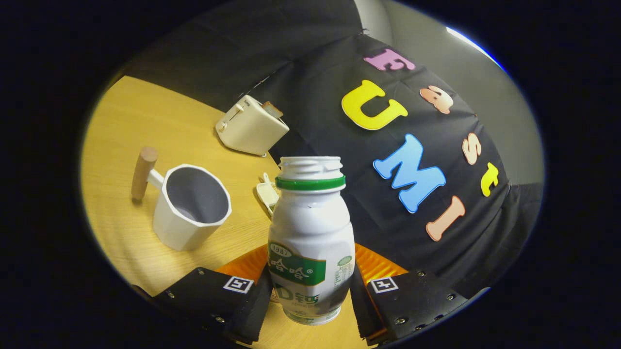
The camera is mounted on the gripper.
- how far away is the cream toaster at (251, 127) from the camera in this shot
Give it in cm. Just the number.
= 40.4
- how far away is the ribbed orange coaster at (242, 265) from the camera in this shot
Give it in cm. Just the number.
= 9.0
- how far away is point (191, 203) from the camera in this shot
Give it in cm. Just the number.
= 15.1
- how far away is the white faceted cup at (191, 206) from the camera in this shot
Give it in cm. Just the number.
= 15.3
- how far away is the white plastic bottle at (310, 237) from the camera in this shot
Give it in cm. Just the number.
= 7.6
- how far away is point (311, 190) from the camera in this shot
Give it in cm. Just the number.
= 7.6
